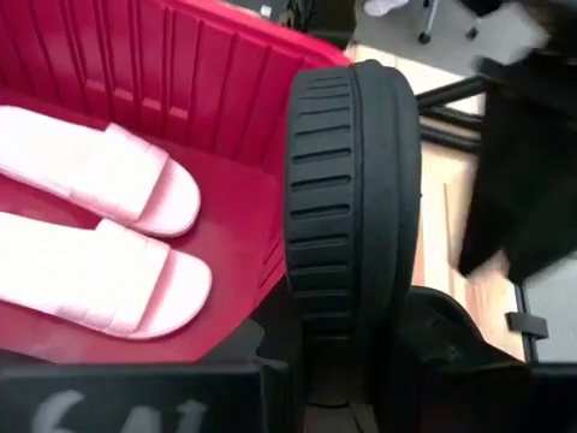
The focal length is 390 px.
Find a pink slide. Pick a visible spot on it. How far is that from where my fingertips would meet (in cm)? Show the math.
Where the fingertips would meet: at (337, 288), depth ≈ 11.0 cm
Pink slide: at (101, 277), depth ≈ 35.5 cm
Ahead = object depth − fingertip depth = 35.5 − 11.0 = 24.5 cm
Right of the fingertips ≈ -19.3 cm
Down from the fingertips ≈ 3.3 cm
Total distance = √(ahead² + right² + down²) = √(24.5² + (-19.3)² + 3.3²) = 31.4 cm
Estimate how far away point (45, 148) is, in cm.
41.9
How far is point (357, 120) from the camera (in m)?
0.076
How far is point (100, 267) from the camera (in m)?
0.357
